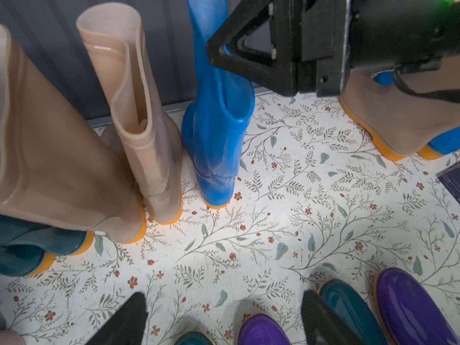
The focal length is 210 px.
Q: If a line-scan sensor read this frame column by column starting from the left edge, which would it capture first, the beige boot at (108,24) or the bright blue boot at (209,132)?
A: the beige boot
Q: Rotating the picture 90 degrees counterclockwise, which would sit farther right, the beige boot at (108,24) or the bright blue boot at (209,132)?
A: the bright blue boot
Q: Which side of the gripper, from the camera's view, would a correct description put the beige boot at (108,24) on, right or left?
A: left
